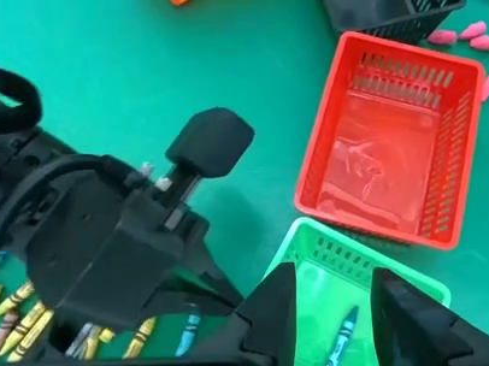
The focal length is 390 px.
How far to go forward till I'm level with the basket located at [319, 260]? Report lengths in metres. 0.176 metres
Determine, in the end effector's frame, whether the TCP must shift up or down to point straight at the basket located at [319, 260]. Down
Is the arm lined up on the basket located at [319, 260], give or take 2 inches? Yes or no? No
